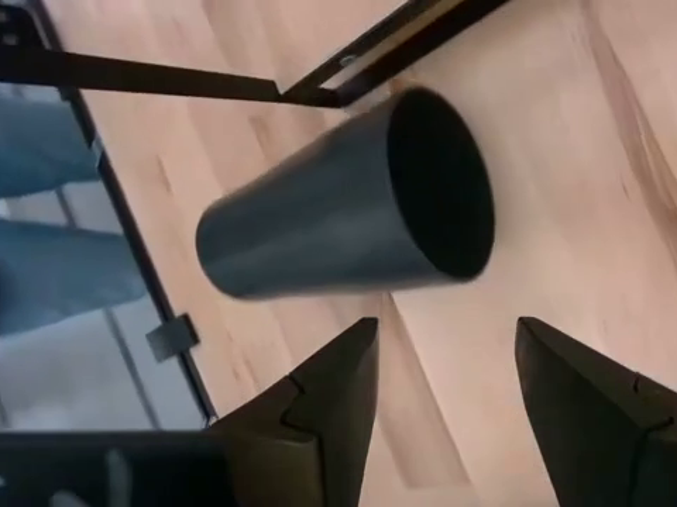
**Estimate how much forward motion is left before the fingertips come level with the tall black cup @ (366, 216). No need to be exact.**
Something like 5 cm.

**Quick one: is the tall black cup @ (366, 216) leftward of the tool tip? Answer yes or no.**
yes

